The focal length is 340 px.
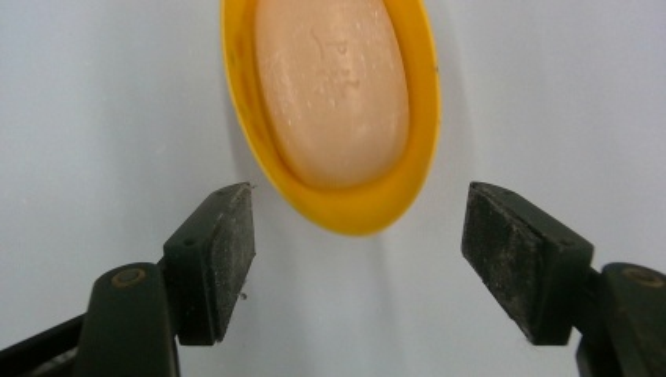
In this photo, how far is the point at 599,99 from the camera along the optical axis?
0.184m

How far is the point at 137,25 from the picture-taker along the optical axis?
0.176 metres

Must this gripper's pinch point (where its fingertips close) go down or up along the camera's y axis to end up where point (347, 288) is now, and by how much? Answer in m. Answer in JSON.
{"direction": "down", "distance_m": 0.045}

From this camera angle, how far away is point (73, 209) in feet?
0.562

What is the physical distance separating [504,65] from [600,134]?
0.064 meters

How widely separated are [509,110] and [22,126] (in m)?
0.252

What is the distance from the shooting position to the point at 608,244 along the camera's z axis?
0.597 feet

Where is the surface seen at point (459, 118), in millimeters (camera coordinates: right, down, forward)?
(67, -37, 181)

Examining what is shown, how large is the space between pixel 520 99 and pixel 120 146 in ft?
0.693

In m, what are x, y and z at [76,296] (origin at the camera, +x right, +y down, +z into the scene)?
(-0.129, 0.054, 0.170)

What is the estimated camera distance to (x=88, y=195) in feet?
0.564

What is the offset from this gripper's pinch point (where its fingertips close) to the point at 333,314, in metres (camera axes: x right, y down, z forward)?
(-0.008, 0.058, 0.062)

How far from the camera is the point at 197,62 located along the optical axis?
0.176m

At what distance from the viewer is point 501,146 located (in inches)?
7.13

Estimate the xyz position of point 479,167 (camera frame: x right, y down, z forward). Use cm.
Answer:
(7.8, -1.1, 18.0)

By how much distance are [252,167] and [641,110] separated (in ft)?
0.696

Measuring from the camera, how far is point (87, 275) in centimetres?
17.0

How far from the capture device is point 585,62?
184mm

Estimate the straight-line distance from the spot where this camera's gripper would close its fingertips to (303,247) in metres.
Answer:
0.071

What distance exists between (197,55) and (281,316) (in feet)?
0.464

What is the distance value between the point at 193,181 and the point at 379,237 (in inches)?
3.91

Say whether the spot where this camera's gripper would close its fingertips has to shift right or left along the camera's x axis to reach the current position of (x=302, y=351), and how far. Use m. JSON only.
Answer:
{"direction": "left", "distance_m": 0.024}
